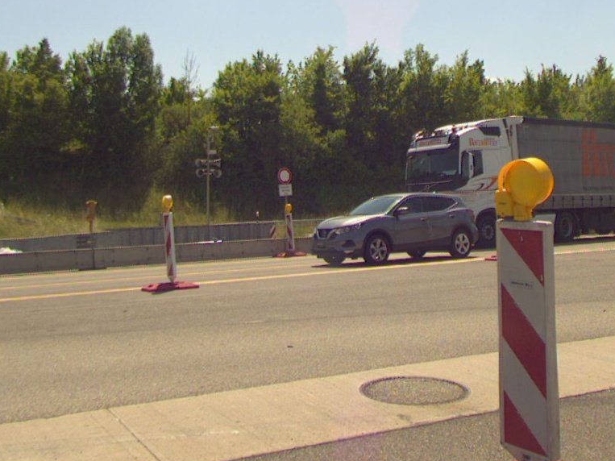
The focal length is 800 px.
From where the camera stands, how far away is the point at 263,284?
1355 cm

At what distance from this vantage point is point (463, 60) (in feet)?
192

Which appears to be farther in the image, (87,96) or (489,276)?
(87,96)

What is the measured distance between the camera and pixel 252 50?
55715 mm

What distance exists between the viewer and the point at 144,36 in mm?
52007

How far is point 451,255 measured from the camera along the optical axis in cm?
1998

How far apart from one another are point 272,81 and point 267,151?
504 cm

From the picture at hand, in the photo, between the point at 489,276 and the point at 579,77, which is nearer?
the point at 489,276

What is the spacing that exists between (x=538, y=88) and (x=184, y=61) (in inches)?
1050

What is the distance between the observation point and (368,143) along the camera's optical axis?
55986mm

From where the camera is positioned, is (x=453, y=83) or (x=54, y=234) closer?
(x=54, y=234)

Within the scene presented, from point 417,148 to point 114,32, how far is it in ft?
105

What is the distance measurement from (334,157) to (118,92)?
48.9 ft

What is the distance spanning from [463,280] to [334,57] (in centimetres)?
4687

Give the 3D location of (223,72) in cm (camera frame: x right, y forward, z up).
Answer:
(-604, 5683, 1093)

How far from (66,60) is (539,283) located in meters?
43.5

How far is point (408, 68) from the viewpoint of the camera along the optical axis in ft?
188

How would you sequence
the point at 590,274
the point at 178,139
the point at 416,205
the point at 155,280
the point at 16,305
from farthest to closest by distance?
the point at 178,139
the point at 416,205
the point at 155,280
the point at 590,274
the point at 16,305

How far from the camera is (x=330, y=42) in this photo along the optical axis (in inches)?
2292

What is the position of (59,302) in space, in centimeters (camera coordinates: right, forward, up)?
(-362, 1179, -100)

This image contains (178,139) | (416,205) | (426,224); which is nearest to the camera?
(416,205)

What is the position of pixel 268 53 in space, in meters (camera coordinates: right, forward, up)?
(-2.73, 54.79, 11.82)

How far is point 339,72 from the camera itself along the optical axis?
187ft
